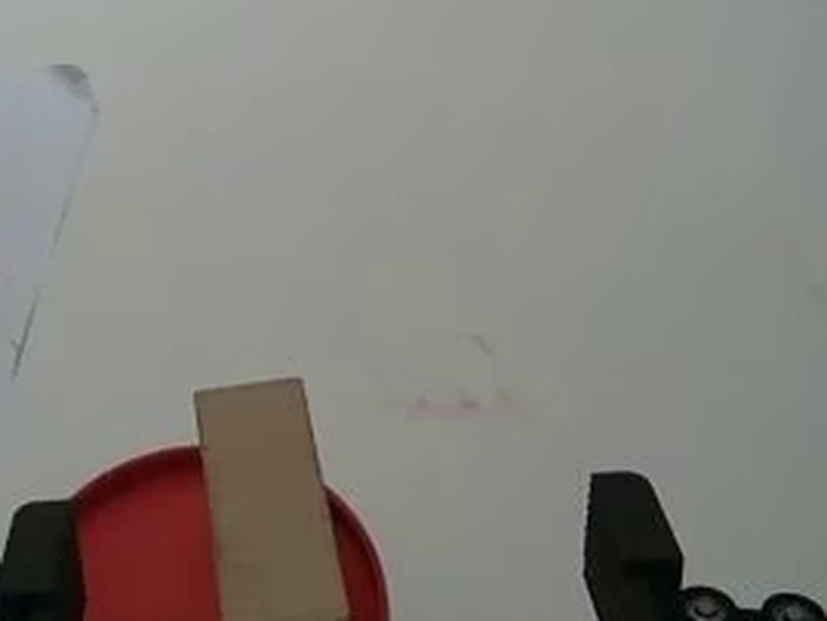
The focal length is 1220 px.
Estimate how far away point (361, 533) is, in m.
0.212
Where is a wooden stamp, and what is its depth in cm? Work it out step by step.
Pixel: (269, 551)
Endpoints: (216, 566), (338, 547)
Size in pixels = sqrt((338 - 216)^2 + (566 - 547)^2) = 123 px
Physical size ≈ 1.8 cm
Depth = focal length * physical size / size in pixels = 1220 * 1.8 / 123 = 17.9 cm
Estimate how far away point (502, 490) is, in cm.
23.2
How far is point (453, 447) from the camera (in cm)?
24.0
